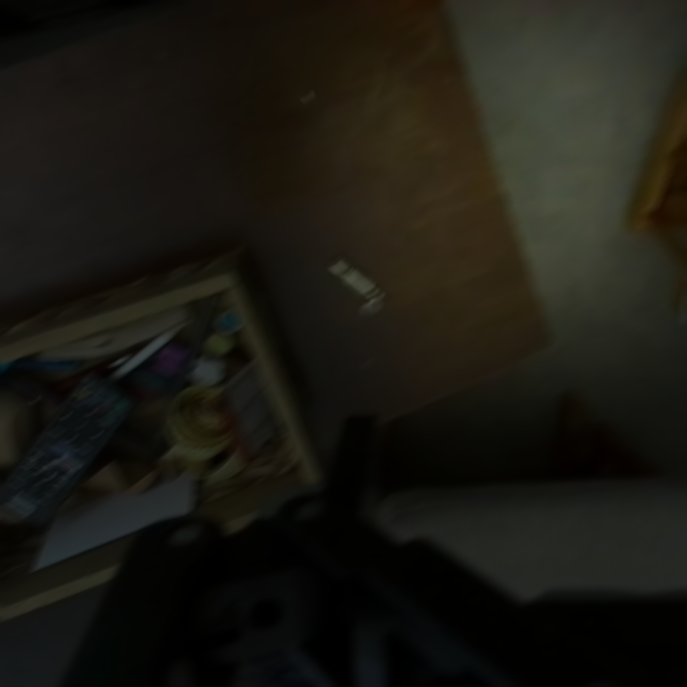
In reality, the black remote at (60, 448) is five centimetres wide.
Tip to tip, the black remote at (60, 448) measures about fourteen centimetres.
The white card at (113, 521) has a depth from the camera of sixty centimetres.
